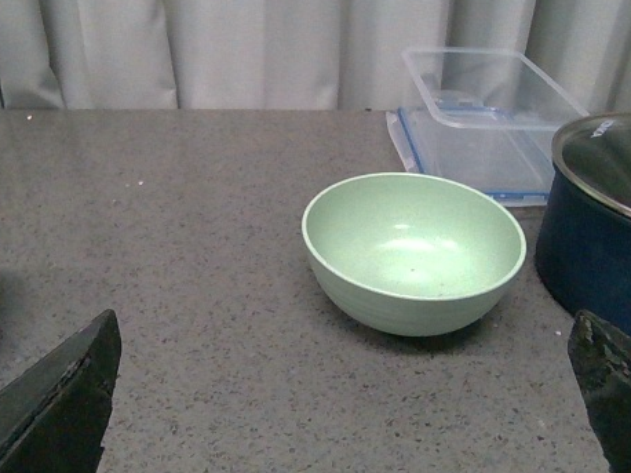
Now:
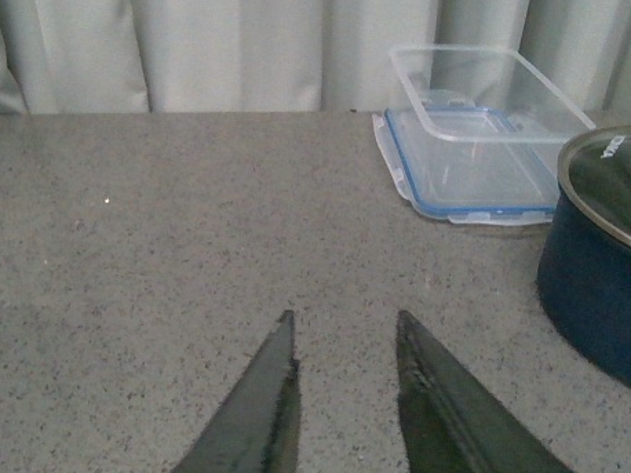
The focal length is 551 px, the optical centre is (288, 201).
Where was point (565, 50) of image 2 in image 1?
[570, 54]
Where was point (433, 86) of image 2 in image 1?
[444, 87]
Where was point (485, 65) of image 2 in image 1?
[493, 67]
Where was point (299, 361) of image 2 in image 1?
[315, 316]
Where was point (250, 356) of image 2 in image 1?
[271, 311]
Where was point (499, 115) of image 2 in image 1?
[506, 114]
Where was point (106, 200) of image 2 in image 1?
[140, 182]
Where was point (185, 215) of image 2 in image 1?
[212, 196]
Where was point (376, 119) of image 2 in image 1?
[390, 116]
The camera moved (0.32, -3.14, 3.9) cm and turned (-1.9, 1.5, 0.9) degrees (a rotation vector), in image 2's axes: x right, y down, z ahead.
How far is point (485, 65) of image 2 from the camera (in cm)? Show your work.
In image 1: (493, 67)
Lens distortion: small
Corrected for the turn = (493, 67) rotated by (1.9, -1.5, -0.9) degrees = (476, 46)
Shift in y = 46 - 65 = -19 px
Pixels from centre = 46 - 201 = -155 px
Depth = (focal length * move down - pixels from centre * move ahead) / shift = (551 * (-3.14) - (-155) * 3.9) / (-19) = (-1730.14 - (-604.5)) / (-19) = -1125.64 / (-19) = 59.2 cm
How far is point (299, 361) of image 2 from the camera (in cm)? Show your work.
In image 1: (315, 316)
Lens distortion: small
Corrected for the turn = (315, 316) rotated by (1.9, -1.5, -0.9) degrees = (302, 297)
Shift in y = 297 - 361 = -64 px
Pixels from centre = 297 - 201 = 96 px
Depth = (focal length * move down - pixels from centre * move ahead) / shift = (551 * (-3.14) - 96 * 3.9) / (-64) = (-1730.14 - 374.4) / (-64) = -2104.54 / (-64) = 32.9 cm
